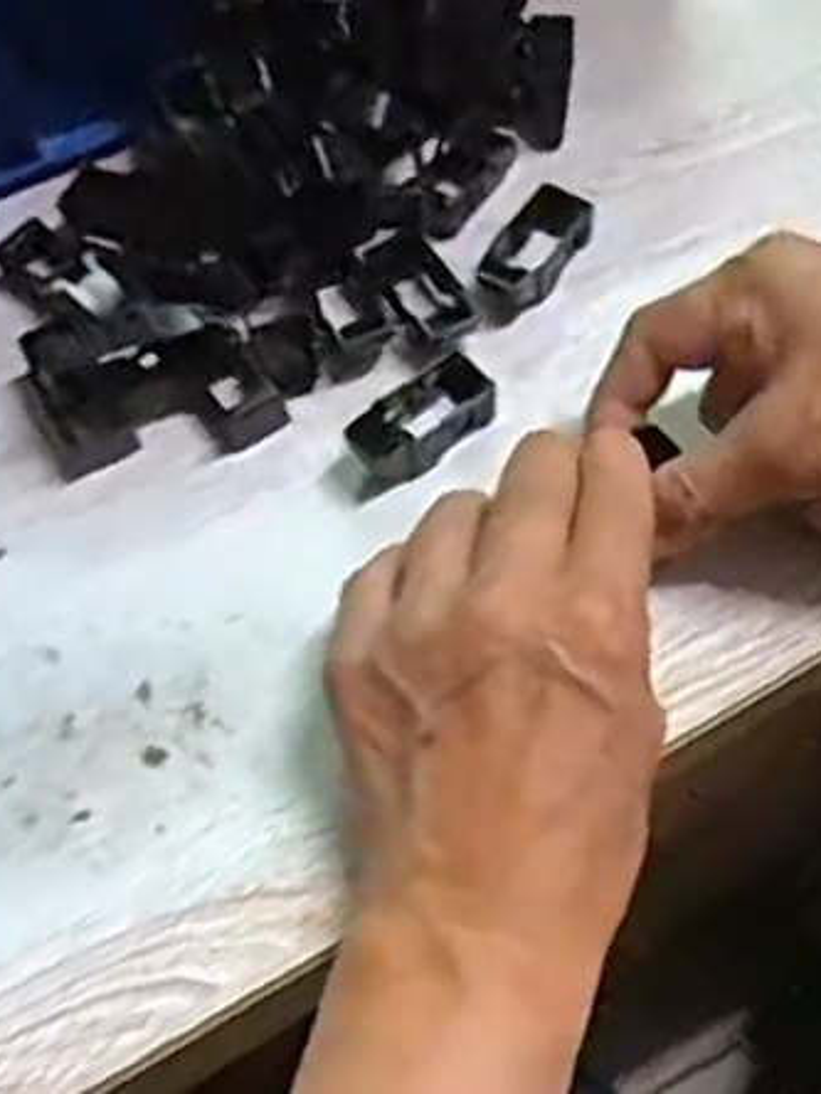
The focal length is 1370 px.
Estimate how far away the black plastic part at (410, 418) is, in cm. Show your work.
Edges: (360, 462), (489, 377)
Physical span ≈ 5.0 cm
Span in pixels = sqrt((489 - 360)^2 + (462 - 377)^2) = 154 px
Depth = focal length * physical span / span in pixels = 1370 * 5.0 / 154 = 44.5 cm
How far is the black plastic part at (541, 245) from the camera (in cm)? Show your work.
Edges: (575, 194), (491, 312)
Physical span ≈ 5.1 cm
Span in pixels = sqrt((575 - 491)^2 + (312 - 194)^2) = 145 px
Depth = focal length * physical span / span in pixels = 1370 * 5.1 / 145 = 48.2 cm
